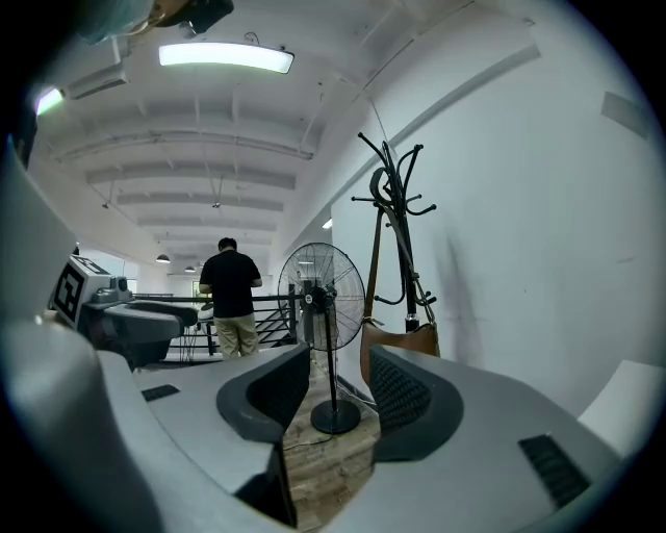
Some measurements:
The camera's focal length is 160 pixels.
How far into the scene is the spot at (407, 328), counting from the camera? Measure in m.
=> 0.50 m
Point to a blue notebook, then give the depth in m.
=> The camera can't see the blue notebook from here.
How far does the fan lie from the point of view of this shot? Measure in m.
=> 1.12 m
